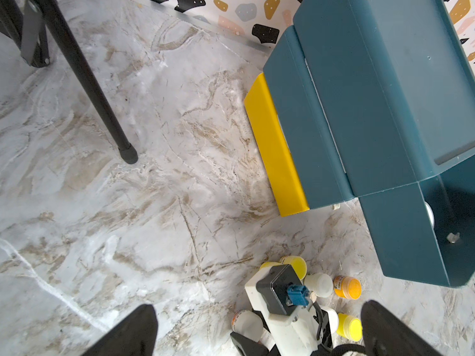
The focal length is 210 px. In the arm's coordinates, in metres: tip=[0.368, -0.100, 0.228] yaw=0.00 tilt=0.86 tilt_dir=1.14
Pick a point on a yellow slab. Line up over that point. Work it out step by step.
Yellow slab: pixel (283, 177)
Spot straight below the gripper: (187, 279)
Error right in the picture ≈ 0.120 m
Error up in the picture ≈ 0.135 m
Picture right, in the arm's axes = (cos(yaw), sin(yaw)) = (cos(0.00), sin(0.00)) = (1.000, 0.000)
Picture up, in the arm's axes = (-sin(yaw), cos(yaw)) = (0.000, 1.000)
Move = error right × picture right + error up × picture up = 0.120 × (1.000, 0.000) + 0.135 × (0.000, 1.000) = (0.120, 0.135) m
New position = tip + move = (0.368, -0.100) + (0.120, 0.135) = (0.488, 0.035) m
Length of the move = √(0.120² + 0.135²) = 0.181 m
Already lined up (within 0.02 m)? 0.181 ≥ 0.02, so no
